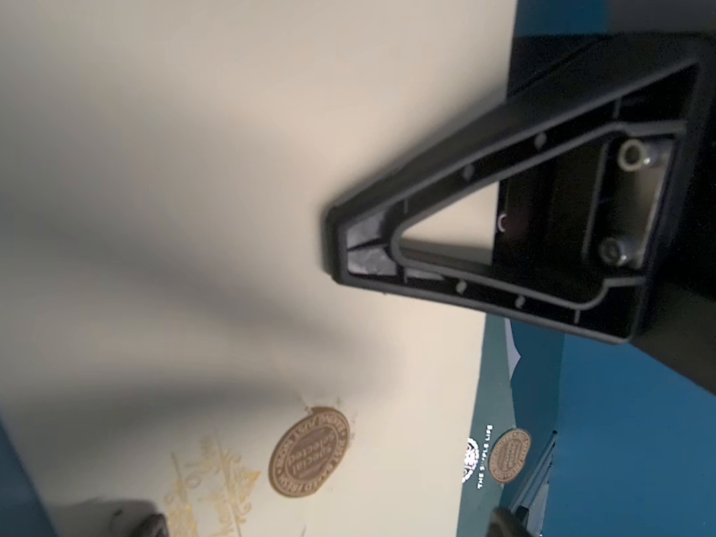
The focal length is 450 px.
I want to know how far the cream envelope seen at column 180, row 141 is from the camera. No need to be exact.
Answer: 7 centimeters
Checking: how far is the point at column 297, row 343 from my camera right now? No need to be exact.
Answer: 10 centimeters
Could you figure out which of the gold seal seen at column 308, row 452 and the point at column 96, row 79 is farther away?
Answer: the gold seal seen at column 308, row 452
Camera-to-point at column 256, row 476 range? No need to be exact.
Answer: 11 centimeters
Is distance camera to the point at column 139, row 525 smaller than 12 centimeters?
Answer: yep
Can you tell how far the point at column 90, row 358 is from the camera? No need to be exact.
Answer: 7 centimeters
